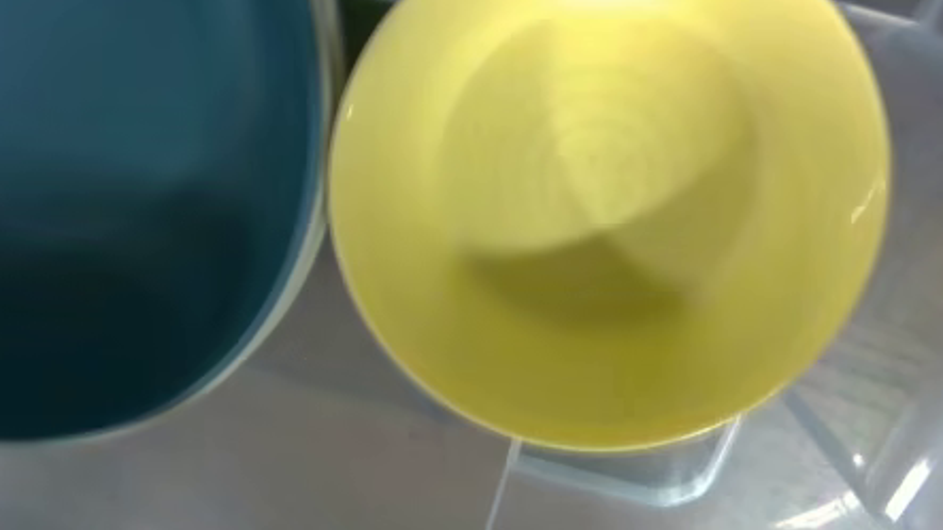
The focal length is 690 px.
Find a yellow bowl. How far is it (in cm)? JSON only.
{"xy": [611, 139], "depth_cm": 18.9}
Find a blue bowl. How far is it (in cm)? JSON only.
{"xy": [81, 90], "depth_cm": 19.4}
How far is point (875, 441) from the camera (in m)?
0.246
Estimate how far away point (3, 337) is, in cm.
20.6
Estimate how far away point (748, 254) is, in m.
0.188
